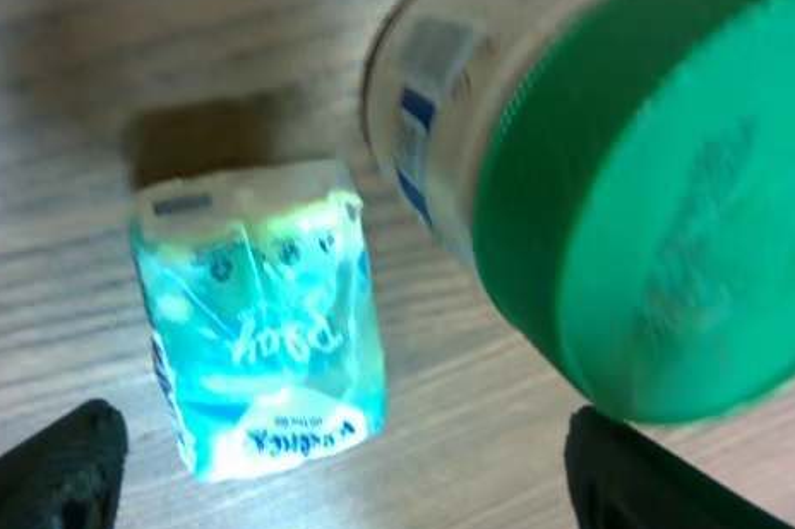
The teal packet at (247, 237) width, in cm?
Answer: Close to 4.9 cm.
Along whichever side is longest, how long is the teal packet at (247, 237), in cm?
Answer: Around 7.2 cm long.
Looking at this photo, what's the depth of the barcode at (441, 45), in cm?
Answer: I'd estimate 10.4 cm.
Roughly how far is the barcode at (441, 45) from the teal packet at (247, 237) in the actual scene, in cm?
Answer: Straight line: 5.3 cm.
